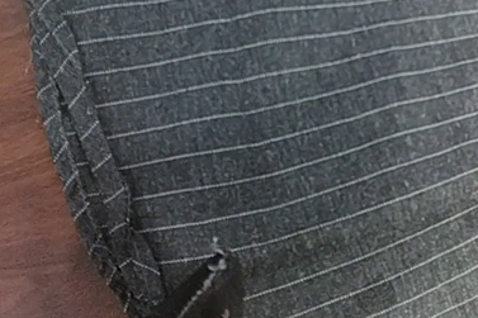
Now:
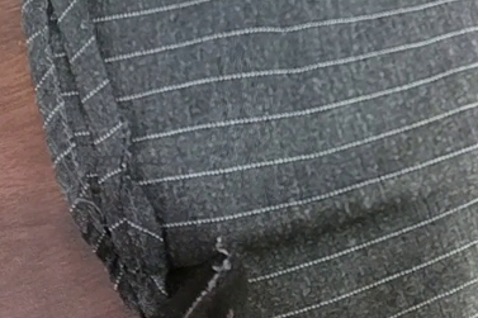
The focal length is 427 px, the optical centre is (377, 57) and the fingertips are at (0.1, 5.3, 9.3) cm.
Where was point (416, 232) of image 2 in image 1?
[352, 267]
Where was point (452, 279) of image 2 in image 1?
[381, 302]
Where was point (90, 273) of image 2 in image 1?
[103, 299]
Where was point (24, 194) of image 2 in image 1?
[48, 239]
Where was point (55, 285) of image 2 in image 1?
[75, 308]
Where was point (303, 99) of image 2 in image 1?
[260, 167]
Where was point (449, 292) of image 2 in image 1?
[380, 312]
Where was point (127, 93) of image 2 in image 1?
[126, 163]
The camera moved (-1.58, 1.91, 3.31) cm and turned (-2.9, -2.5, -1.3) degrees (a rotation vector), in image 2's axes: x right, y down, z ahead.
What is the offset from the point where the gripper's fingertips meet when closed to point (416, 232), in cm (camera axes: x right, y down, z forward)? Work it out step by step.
In image 1: (352, 267)
Lens distortion: too large to triangulate
Depth ≈ 11.1 cm
Right of the camera ≈ 1.1 cm
Down from the camera ≈ 4.9 cm
Offset = (right, down, depth) − fingertips = (1.1, 4.9, 11.1) − (0.1, 5.3, 9.3) = (1.0, -0.4, 1.8) cm
Is that point where the fingertips would close? no
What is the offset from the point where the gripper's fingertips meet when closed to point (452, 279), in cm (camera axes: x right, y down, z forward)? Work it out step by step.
In image 1: (381, 302)
Lens distortion: too large to triangulate
Depth ≈ 10.9 cm
Right of the camera ≈ 2.1 cm
Down from the camera ≈ 6.3 cm
Offset = (right, down, depth) − fingertips = (2.1, 6.3, 10.9) − (0.1, 5.3, 9.3) = (2.0, 1.0, 1.6) cm
Is that point where the fingertips would close? maybe
